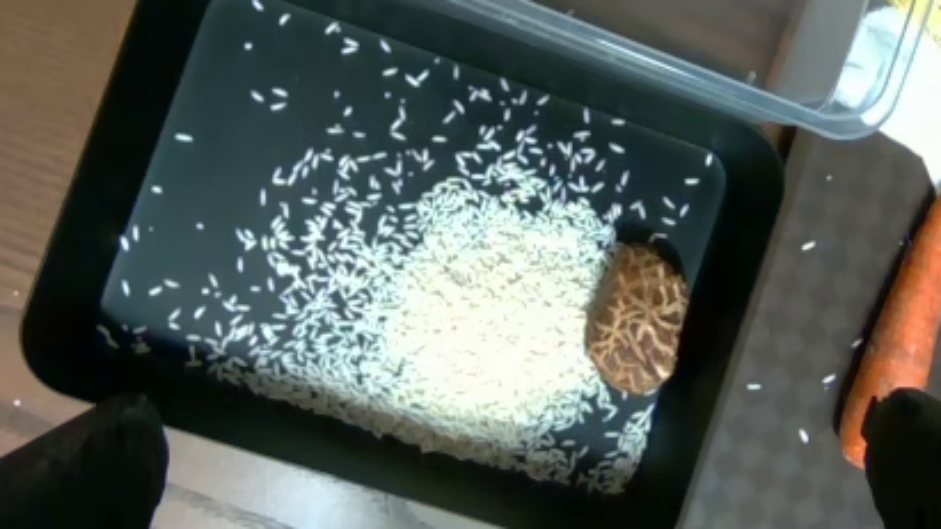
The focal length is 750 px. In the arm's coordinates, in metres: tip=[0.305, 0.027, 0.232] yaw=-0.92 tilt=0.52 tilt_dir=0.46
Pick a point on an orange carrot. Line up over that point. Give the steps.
Orange carrot: pixel (907, 328)
Where the gripper would land: (460, 269)
Error right in the image: about 0.200 m
Error up in the image: about -0.024 m
Image right, in the arm's axes = (cos(yaw), sin(yaw)) = (cos(-0.92), sin(-0.92)) = (0.606, -0.796)
Image up, in the arm's axes = (-sin(yaw), cos(yaw)) = (0.796, 0.606)
Move = error right * image right + error up * image up = 0.200 * (0.606, -0.796) + (-0.024) * (0.796, 0.606) = (0.102, -0.174) m
Goal = tip + move = (0.305, 0.027) + (0.102, -0.174) = (0.407, -0.147) m
Distance to move = sqrt(0.102^2 + (-0.174)^2) = 0.202 m
Already lined up (within 0.02 m)? 0.202 >= 0.02, so no
